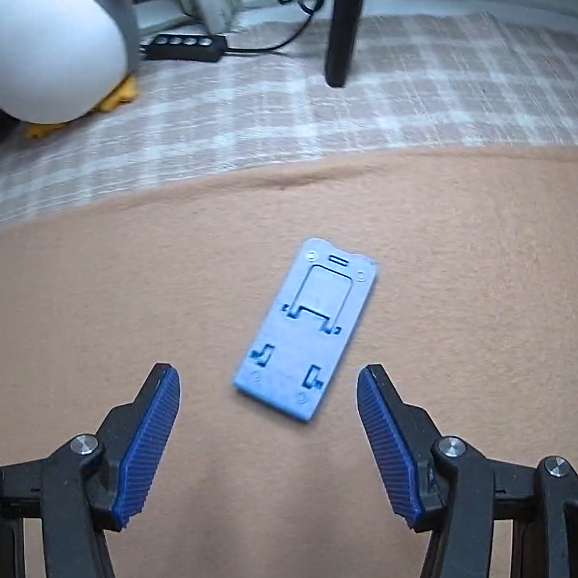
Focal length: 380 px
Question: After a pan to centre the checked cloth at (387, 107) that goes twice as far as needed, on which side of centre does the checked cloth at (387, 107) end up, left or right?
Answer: left

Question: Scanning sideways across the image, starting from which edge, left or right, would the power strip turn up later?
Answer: right

